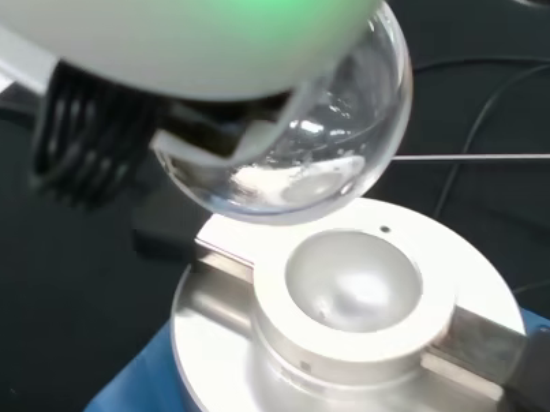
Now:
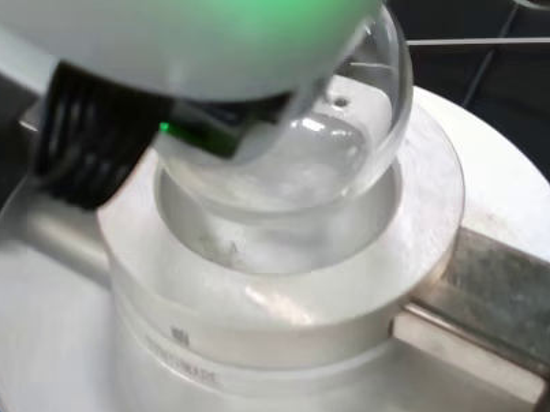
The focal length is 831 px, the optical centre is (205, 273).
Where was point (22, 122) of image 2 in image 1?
[196, 239]
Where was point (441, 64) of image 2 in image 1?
[423, 173]
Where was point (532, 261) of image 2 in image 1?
[494, 324]
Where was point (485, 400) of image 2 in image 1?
[470, 400]
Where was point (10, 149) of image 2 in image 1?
[187, 257]
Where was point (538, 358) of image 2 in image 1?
[498, 376]
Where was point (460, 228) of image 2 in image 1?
[455, 306]
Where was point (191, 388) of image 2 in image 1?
[307, 396]
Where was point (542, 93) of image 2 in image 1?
[494, 196]
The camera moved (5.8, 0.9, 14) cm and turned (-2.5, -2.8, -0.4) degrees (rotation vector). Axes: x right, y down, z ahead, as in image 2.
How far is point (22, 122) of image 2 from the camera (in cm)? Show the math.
Match in image 1: (196, 239)
Lens distortion: small
Corrected for the turn = (196, 239) rotated by (2.5, 2.8, 0.4) degrees = (237, 203)
Parallax in x = 237 - 22 = 215 px
Pixels from centre = 237 - 205 = 32 px
Depth = (focal length * move right - pixels from centre * move ahead) / parallax = (831 * 5.8 - 32 * 14) / 215 = (4819.8 - 448) / 215 = 4371.8 / 215 = 20.3 cm
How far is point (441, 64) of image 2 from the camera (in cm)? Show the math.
Match in image 1: (423, 173)
Lens distortion: small
Corrected for the turn = (423, 173) rotated by (2.5, 2.8, 0.4) degrees = (469, 136)
Parallax in y = 136 - 64 = 72 px
Pixels from centre = 136 - 273 = -137 px
Depth = (focal length * move down - pixels from centre * move ahead) / parallax = (831 * 0.9 - (-137) * 14) / 72 = (747.9 - (-1918)) / 72 = 2665.9 / 72 = 37.0 cm
